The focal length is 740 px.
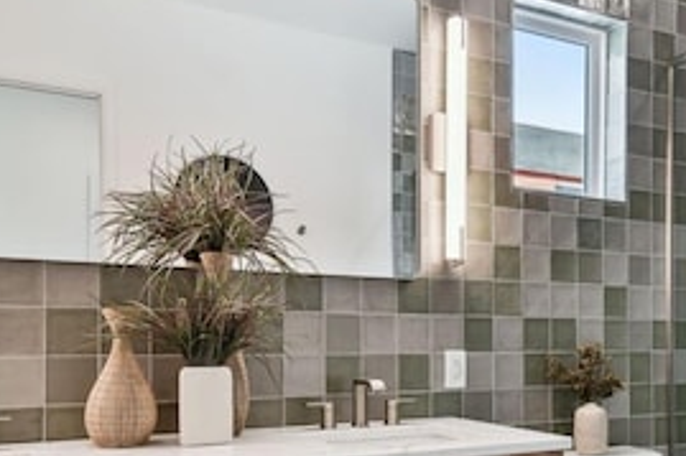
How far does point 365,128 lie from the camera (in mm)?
2147

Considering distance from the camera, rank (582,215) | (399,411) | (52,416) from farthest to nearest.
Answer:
(582,215) > (399,411) > (52,416)

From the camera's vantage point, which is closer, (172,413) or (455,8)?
(172,413)

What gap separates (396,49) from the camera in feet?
7.22

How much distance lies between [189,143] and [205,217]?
27cm

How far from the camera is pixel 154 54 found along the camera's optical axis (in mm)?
1923

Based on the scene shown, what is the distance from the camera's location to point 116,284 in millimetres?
1818

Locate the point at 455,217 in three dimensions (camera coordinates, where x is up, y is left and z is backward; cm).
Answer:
(2, -34, -219)

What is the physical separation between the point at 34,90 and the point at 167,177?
337 millimetres

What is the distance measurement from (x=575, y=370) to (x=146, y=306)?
1.32 m

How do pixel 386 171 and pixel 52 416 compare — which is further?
pixel 386 171

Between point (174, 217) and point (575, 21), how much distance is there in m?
1.59

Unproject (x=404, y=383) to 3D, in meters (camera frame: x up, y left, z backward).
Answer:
(-0.45, -0.18, -2.10)

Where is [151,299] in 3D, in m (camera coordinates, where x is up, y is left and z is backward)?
(-0.18, 0.45, -1.83)

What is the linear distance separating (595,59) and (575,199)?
20.9 inches

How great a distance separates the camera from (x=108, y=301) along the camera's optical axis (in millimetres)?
1804

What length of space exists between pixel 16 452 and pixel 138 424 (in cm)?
26

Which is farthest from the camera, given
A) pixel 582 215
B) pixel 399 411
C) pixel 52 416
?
pixel 582 215

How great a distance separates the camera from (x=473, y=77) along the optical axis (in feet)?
7.60

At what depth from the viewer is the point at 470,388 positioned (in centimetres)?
219

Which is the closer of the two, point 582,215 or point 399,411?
point 399,411

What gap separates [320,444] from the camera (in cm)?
164

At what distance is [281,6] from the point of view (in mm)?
2082
